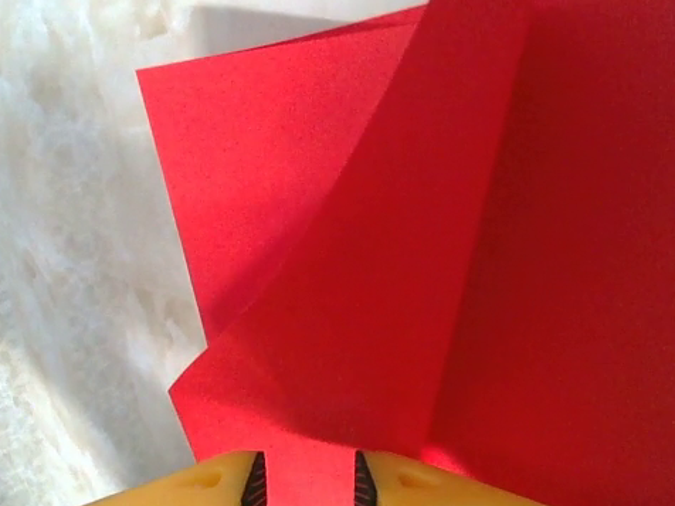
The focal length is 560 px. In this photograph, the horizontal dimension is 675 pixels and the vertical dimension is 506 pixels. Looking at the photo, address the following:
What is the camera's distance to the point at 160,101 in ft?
0.43

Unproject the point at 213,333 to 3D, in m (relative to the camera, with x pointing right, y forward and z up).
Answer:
(-0.032, 0.140, -0.021)

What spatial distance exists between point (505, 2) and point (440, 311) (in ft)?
0.14

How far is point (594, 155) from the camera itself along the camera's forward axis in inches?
2.79

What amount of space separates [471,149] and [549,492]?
53 mm

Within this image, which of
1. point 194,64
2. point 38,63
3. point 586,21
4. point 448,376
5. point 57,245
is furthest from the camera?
point 57,245

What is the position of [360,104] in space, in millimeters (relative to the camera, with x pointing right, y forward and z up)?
(4, 92, 24)

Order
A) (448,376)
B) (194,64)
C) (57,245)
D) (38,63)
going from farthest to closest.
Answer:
1. (57,245)
2. (38,63)
3. (194,64)
4. (448,376)

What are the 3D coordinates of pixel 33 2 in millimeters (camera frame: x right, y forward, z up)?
(-91, 164, 76)

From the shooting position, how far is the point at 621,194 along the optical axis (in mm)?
70

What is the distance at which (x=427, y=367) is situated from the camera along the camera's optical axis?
0.09m

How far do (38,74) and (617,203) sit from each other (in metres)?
0.17

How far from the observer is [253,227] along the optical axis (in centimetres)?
11.8

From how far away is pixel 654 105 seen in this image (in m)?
0.07

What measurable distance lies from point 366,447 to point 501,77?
6.3 centimetres

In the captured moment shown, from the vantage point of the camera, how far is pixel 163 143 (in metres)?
0.13

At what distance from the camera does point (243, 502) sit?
2.92 inches

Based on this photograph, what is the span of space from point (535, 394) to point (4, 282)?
0.837 feet

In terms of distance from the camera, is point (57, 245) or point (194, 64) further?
point (57, 245)

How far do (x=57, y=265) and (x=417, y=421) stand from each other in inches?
6.41

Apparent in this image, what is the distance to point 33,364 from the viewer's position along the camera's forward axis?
0.26 m

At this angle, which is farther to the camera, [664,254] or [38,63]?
[38,63]

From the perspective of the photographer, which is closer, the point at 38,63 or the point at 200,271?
the point at 200,271
